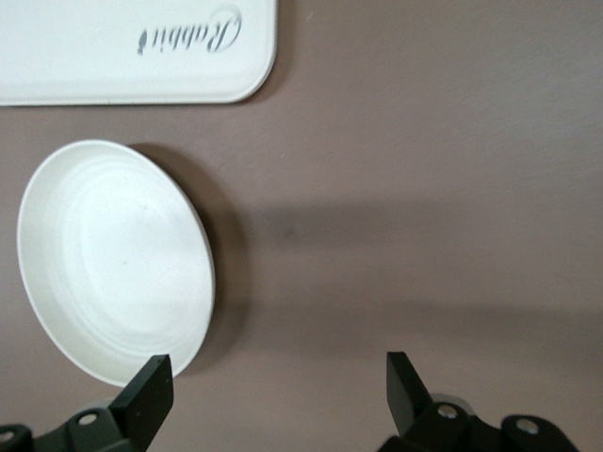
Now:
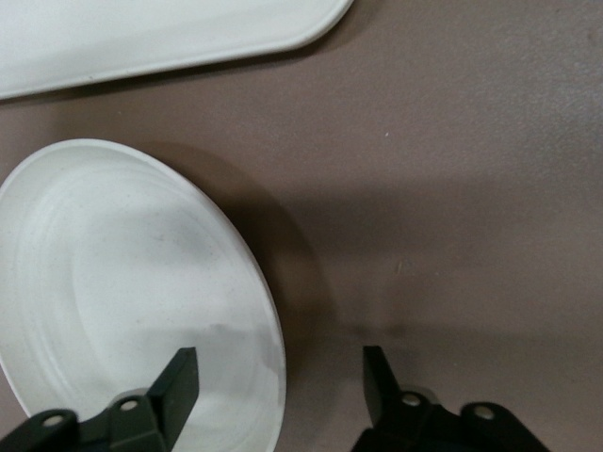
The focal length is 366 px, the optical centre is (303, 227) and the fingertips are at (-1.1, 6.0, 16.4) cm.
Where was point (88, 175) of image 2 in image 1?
[99, 162]
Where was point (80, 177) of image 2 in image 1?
[93, 163]
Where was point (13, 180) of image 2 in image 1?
[49, 161]
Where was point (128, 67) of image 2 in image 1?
[132, 97]
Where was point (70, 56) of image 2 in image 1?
[95, 84]
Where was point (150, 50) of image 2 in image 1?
[146, 88]
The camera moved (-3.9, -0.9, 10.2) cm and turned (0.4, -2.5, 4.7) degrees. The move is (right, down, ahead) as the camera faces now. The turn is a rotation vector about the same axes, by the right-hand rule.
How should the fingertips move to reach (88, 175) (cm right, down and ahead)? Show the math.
Match in image 1: (99, 162)
Lens distortion: small
Without the rotation = (99, 162) rotated by (-0.4, 2.5, -4.7) degrees = (115, 182)
Disparity in x = 115 - 88 = 27 px
Pixels from centre = 115 - 303 = -188 px
Depth = (focal length × move right - pixels from centre × move ahead) / disparity = (366 × (-3.9) - (-188) × 10.2) / 27 = (-1427.4 - (-1917.6)) / 27 = 490.2 / 27 = 18.2 cm
Right of the camera ≈ -10.9 cm
Down from the camera ≈ -2.6 cm
From the fingertips = (right, down, depth) - fingertips = (-10.9, -2.6, 18.2) - (-1.1, 6.0, 16.4) = (-9.8, -8.6, 1.8) cm
Between the fingers? no
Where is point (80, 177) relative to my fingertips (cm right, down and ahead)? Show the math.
Match in image 1: (93, 163)
Lens distortion: small
Without the rotation = (93, 163) rotated by (-0.4, 2.5, -4.7) degrees = (110, 183)
Disparity in x = 110 - 80 = 30 px
Pixels from centre = 110 - 303 = -193 px
Depth = (focal length × move right - pixels from centre × move ahead) / disparity = (366 × (-3.9) - (-193) × 10.2) / 30 = (-1427.4 - (-1968.6)) / 30 = 541.2 / 30 = 18.0 cm
Right of the camera = (x - centre x) × depth / focal length = (80 - 303) × 18.0 / 366 = -11.0 cm
Down from the camera = (y - centre y) × depth / focal length = (177 - 227) × 18.0 / 366 = -2.5 cm
From the fingertips = (right, down, depth) - fingertips = (-11.0, -2.5, 18.0) - (-1.1, 6.0, 16.4) = (-9.9, -8.5, 1.6) cm
Between the fingers? no
